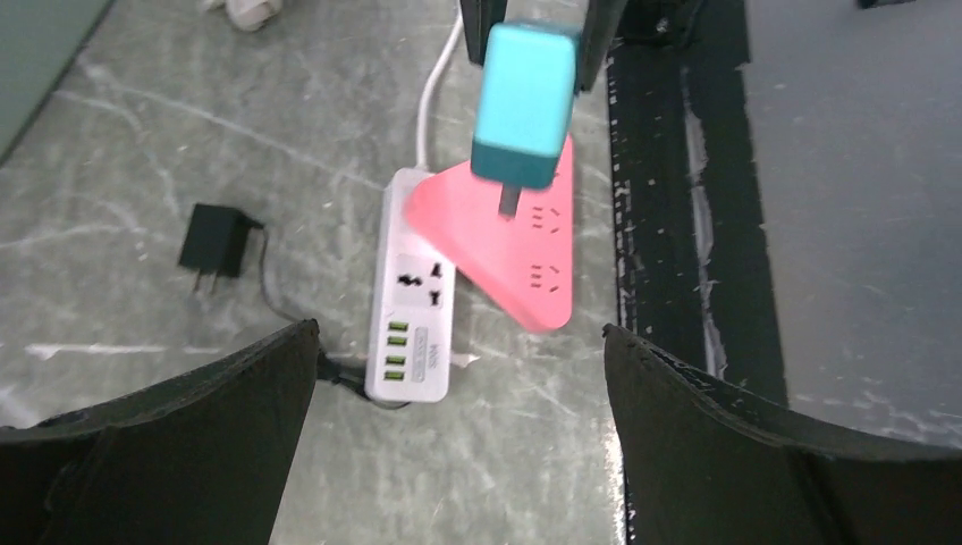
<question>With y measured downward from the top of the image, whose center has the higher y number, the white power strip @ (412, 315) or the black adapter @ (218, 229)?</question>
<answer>the white power strip</answer>
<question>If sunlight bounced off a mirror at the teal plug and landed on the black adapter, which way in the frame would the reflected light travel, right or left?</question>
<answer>left</answer>
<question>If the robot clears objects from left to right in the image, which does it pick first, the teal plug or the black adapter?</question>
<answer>the black adapter</answer>
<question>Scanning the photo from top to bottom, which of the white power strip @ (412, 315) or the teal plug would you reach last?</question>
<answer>the white power strip</answer>
